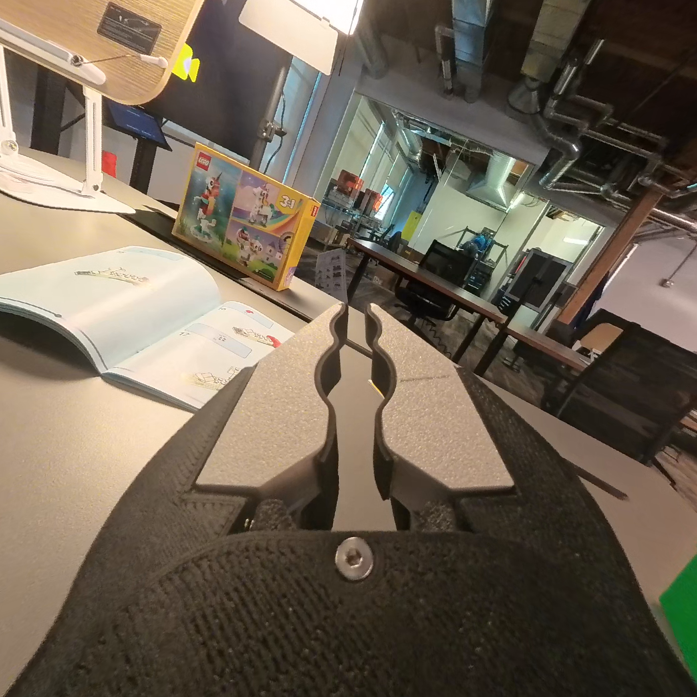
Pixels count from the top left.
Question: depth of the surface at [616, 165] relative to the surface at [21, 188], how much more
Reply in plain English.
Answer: Roughly 350.8 centimetres farther from the camera.

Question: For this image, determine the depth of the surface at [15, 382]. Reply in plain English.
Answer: Its depth is about 17.9 centimetres.

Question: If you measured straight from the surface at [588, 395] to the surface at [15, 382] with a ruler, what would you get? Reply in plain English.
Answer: Somewhere around 210.8 centimetres.

